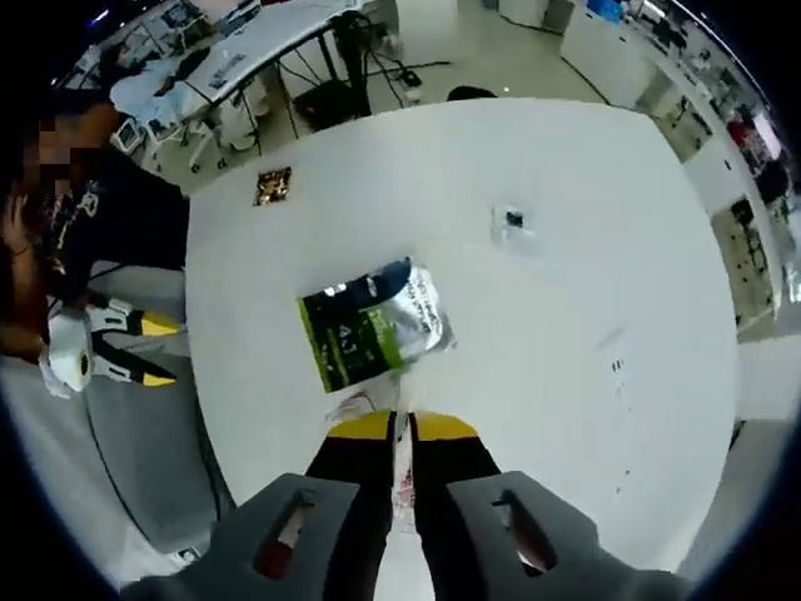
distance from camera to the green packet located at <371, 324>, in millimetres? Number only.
293
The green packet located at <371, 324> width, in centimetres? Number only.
11.0
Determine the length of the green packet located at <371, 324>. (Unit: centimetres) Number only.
15.7
